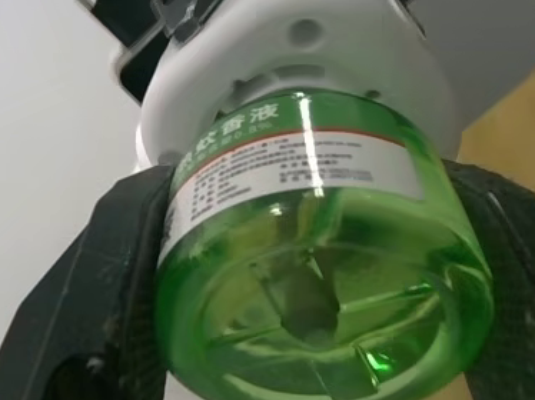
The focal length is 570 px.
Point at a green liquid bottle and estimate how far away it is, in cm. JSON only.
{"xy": [336, 327], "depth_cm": 7.3}
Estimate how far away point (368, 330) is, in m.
0.07
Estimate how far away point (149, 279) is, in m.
0.07
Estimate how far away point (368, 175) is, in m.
0.07
